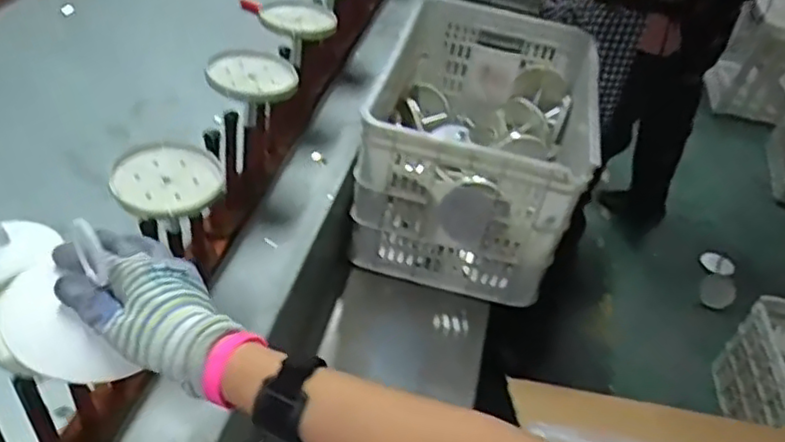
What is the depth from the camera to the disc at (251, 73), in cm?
83.1
